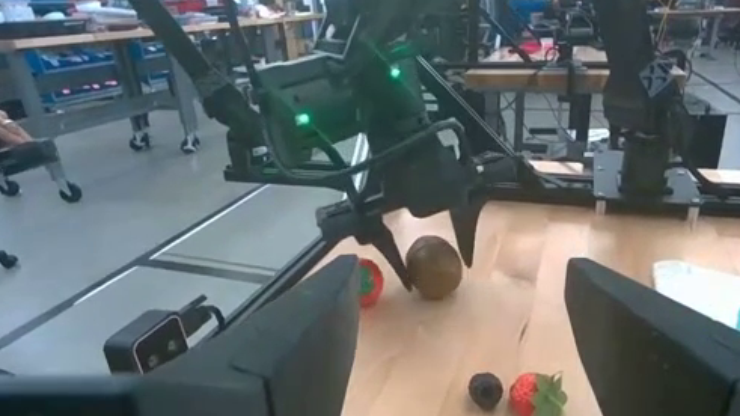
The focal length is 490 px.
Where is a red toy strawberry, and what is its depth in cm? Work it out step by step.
Location: (537, 397)
Opposite edges: (508, 401), (564, 404)
Size in the image = √((564 - 508)² + (404 - 401)²) = 56 px
Actual size ≈ 3.5 cm
Depth = focal length × actual size / size in the image = 490 × 3.5 / 56 = 30.6 cm
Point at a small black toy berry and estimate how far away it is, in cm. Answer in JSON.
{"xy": [484, 383], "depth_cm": 33.0}
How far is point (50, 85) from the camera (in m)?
3.660
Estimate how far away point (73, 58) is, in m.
3.745
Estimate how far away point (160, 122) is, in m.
5.304
